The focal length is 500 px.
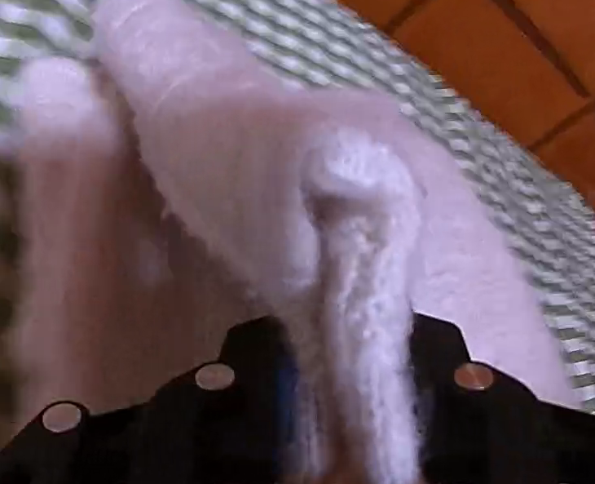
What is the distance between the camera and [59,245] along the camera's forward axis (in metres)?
0.168

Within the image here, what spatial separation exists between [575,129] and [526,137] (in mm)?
101

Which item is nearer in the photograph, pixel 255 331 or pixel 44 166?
pixel 255 331

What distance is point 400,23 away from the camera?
22.76 inches

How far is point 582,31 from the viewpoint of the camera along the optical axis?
0.592 m

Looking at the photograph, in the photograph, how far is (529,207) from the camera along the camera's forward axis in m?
0.592

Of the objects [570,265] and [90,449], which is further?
[570,265]

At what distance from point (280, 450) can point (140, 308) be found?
0.113 metres

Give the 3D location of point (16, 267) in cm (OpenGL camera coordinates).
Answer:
(-10.2, -1.3, -16.3)

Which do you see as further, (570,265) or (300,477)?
(570,265)

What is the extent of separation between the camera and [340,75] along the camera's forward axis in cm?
40.9

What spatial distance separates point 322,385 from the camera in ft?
0.285

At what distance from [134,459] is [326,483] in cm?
3.5

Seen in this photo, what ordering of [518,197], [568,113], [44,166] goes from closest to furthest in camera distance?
[44,166] < [518,197] < [568,113]

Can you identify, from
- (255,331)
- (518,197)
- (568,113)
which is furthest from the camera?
(568,113)

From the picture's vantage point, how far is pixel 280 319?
3.79 inches

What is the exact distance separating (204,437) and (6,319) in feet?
0.381

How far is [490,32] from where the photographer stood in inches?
23.37

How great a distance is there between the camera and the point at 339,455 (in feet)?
0.274

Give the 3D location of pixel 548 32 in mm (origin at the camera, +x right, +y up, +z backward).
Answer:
(353, 285, -594)

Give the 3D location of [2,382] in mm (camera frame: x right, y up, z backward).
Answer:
(-97, -50, -141)

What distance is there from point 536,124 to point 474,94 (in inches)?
5.93

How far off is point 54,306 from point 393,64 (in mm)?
450
